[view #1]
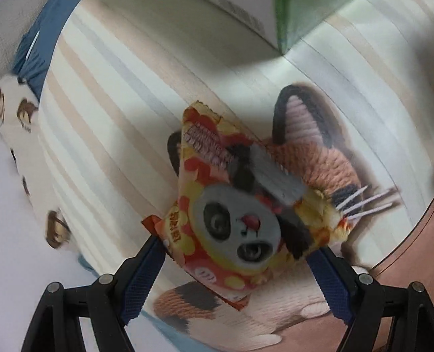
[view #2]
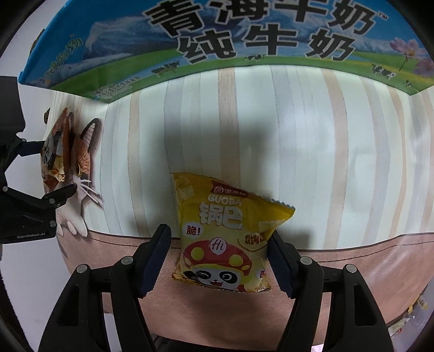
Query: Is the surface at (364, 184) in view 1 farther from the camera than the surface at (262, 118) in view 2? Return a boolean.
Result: False
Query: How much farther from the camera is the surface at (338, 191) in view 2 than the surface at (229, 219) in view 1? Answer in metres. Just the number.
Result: 0.031
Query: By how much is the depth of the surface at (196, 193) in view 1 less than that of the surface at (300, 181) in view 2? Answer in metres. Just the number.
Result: 0.035
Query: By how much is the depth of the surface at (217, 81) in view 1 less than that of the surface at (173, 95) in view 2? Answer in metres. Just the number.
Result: 0.042
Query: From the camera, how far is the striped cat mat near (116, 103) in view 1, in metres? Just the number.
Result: 0.111
